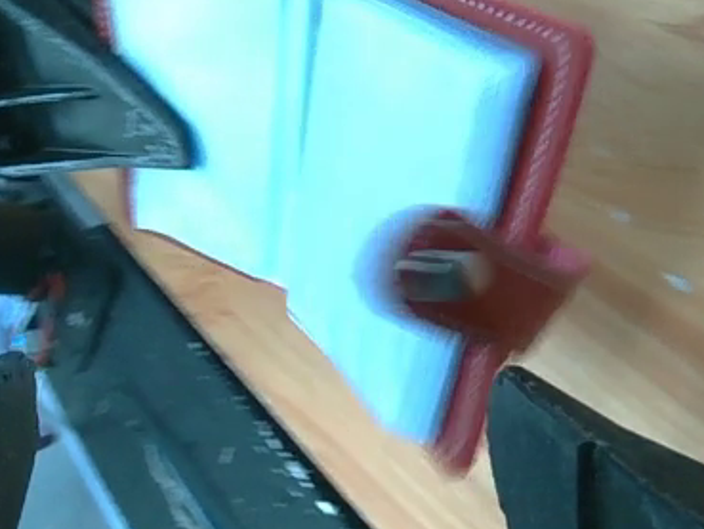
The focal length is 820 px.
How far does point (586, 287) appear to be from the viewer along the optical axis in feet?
0.836

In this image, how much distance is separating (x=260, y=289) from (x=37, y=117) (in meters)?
0.142

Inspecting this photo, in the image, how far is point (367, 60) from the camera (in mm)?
187

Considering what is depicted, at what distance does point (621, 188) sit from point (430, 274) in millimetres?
102

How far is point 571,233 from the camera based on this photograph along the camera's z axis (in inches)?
10.26

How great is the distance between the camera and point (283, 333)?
359 millimetres

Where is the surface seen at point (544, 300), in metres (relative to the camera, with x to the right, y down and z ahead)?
(0.041, 0.008, 0.179)

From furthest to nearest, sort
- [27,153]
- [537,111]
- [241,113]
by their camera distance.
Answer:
[27,153] → [241,113] → [537,111]

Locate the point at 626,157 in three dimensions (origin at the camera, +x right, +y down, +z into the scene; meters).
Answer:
(0.081, -0.032, 0.249)

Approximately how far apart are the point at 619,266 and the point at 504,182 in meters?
0.090

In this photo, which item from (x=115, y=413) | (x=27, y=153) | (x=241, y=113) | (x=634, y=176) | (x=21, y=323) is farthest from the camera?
(x=21, y=323)

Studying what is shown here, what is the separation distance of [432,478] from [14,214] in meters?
0.340

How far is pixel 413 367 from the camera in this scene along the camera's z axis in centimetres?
19.5

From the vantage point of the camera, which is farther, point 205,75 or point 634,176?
point 634,176

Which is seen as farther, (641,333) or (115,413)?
(115,413)

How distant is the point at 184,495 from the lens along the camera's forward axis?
1.330ft

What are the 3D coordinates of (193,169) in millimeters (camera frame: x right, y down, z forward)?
(-48, -29, 244)

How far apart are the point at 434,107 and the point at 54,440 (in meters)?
0.425

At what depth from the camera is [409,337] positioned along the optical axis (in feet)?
0.633

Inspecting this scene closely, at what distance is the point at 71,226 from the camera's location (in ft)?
1.678

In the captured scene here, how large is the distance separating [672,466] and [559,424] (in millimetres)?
17

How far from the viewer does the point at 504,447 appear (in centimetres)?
13.8
